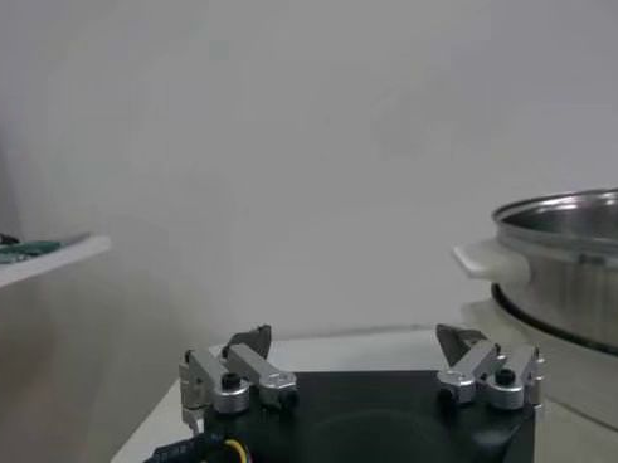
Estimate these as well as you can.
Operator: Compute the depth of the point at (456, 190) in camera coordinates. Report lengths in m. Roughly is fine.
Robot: Around 0.62 meters.
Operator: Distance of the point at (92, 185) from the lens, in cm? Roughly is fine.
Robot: 71 centimeters, roughly.
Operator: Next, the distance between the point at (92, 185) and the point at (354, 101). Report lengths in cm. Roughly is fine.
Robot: It's about 45 centimeters.
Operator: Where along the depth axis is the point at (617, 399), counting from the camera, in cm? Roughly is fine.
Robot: About 25 centimeters.
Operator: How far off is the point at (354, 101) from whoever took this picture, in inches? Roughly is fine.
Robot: Depth: 25 inches.
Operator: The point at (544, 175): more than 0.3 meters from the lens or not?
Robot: Yes.
